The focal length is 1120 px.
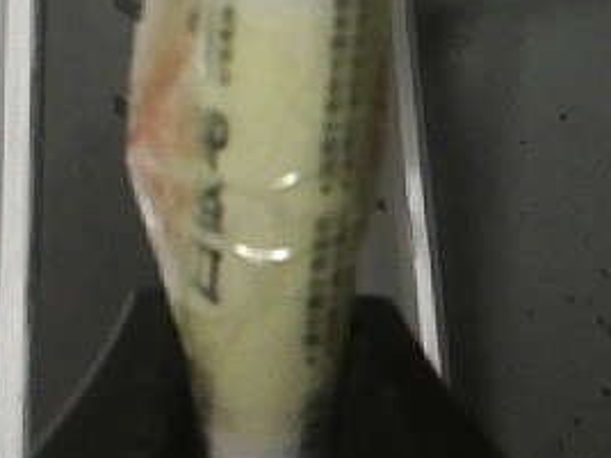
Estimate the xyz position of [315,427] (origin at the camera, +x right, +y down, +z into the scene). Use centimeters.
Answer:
(0.1, 1.8, 11.1)

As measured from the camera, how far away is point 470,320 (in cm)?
111.0

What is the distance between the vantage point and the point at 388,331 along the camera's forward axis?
10.7cm

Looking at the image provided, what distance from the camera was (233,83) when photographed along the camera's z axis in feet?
0.314

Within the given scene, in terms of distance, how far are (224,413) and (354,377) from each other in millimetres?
15

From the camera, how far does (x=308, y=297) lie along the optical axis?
0.343 ft

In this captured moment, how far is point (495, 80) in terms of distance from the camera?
1.128 meters

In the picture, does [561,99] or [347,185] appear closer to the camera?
[347,185]

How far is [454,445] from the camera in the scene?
89mm

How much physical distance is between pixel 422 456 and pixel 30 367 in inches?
7.22

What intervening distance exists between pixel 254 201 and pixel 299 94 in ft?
0.035

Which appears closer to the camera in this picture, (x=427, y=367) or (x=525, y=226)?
(x=427, y=367)

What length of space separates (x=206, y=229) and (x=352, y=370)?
1.8cm

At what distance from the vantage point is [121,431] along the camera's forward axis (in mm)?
87

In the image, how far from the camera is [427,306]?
656 millimetres

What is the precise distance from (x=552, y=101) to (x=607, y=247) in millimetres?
149

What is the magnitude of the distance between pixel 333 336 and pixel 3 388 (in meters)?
0.161

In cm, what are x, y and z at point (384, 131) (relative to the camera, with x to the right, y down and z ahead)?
(0.7, -0.9, 10.6)

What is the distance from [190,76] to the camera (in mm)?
101

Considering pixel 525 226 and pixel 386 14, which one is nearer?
pixel 386 14

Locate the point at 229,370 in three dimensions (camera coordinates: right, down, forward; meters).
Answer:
(-0.007, 0.013, 0.107)
